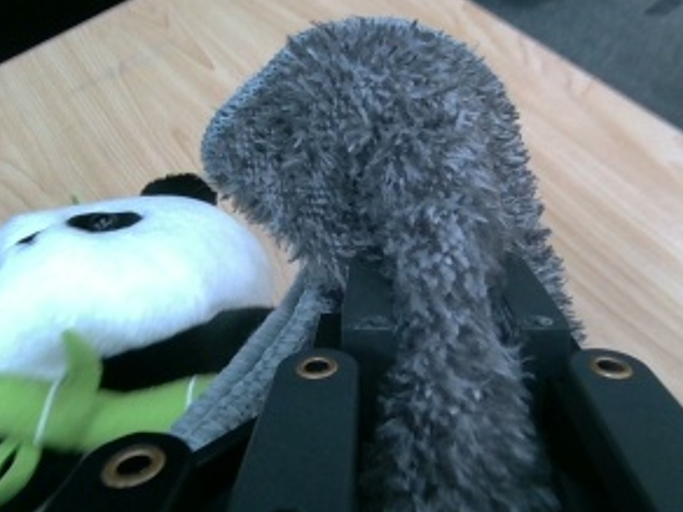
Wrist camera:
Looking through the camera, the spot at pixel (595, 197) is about 11.8 in away.
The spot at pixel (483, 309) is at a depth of 3.1 in.
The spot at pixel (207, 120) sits 14.7 in from the camera.
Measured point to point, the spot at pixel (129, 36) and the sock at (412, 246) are 16.9 in apart.
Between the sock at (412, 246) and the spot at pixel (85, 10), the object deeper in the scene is the spot at pixel (85, 10).
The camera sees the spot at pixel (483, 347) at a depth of 2.9 in.
